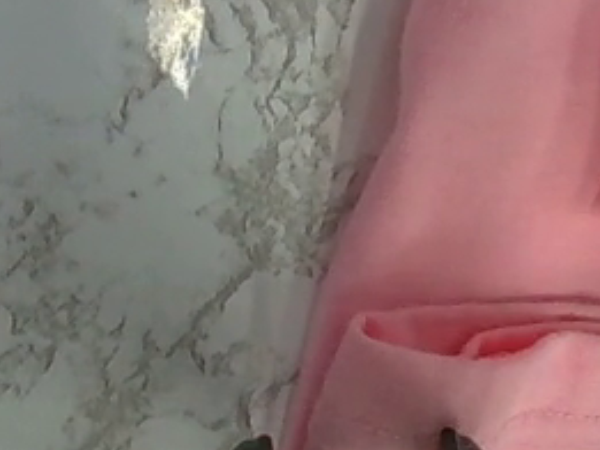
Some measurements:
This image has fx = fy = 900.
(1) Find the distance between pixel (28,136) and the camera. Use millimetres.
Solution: 119 mm
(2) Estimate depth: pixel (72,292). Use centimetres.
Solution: 13.0 cm
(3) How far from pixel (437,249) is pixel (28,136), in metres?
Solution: 0.065 m
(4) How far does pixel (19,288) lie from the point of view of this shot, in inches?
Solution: 5.0 in
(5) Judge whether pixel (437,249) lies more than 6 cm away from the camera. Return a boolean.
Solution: True
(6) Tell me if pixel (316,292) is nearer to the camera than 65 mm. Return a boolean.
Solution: False
